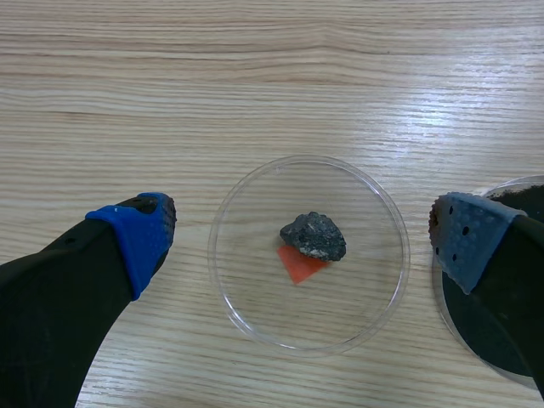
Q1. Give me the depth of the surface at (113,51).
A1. 188 mm

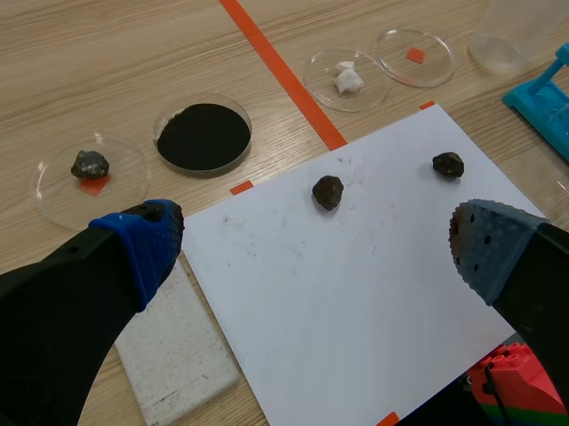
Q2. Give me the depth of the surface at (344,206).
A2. 297 mm

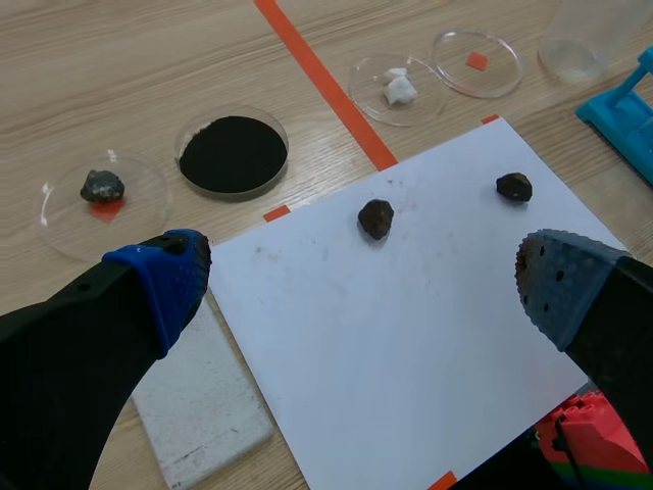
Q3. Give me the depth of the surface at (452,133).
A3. 350 mm

